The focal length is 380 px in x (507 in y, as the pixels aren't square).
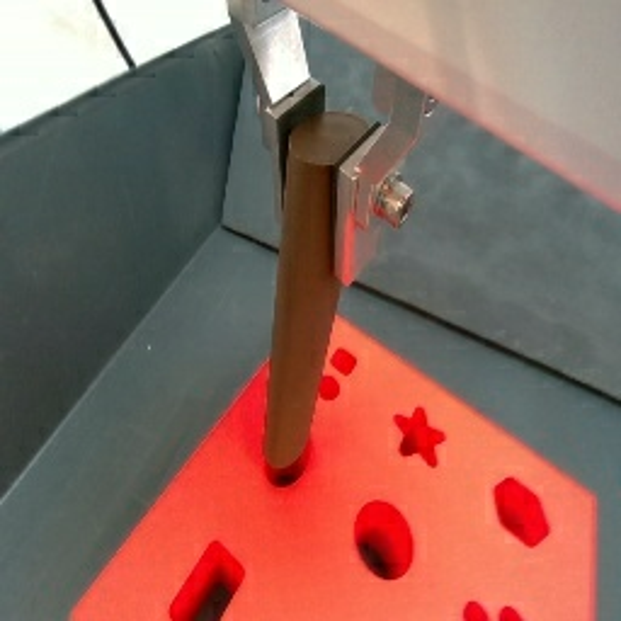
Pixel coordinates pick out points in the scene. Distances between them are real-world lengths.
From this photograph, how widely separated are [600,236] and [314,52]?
0.33 m

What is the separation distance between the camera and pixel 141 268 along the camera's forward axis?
35.4 cm

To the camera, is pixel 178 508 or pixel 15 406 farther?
pixel 15 406

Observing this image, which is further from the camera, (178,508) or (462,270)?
(462,270)

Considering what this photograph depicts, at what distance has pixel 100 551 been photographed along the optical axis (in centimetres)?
24.4

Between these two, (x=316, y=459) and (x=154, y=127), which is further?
(x=154, y=127)

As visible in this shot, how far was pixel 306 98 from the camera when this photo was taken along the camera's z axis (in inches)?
5.04

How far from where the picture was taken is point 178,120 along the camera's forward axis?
1.228 feet

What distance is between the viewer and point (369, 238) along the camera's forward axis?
0.13 m

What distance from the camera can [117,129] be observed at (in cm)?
31.2

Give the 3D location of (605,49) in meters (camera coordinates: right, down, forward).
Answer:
(0.046, -0.030, 0.057)

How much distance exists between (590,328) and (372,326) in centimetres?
21.4

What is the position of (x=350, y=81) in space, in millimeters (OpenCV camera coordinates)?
(53, -193, 423)

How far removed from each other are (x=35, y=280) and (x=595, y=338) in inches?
19.33

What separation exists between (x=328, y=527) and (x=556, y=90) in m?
0.20

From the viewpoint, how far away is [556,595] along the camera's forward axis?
21.4cm

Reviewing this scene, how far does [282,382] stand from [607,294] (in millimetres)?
365

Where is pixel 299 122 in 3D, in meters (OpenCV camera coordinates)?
(-0.001, -0.048, 0.129)

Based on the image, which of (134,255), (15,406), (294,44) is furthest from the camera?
(134,255)

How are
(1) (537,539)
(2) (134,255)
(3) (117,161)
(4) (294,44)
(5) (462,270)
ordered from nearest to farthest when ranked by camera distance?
(4) (294,44) < (1) (537,539) < (3) (117,161) < (2) (134,255) < (5) (462,270)

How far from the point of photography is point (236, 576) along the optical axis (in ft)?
0.70

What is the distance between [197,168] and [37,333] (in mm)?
205

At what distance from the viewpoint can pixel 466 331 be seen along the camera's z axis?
0.40 meters
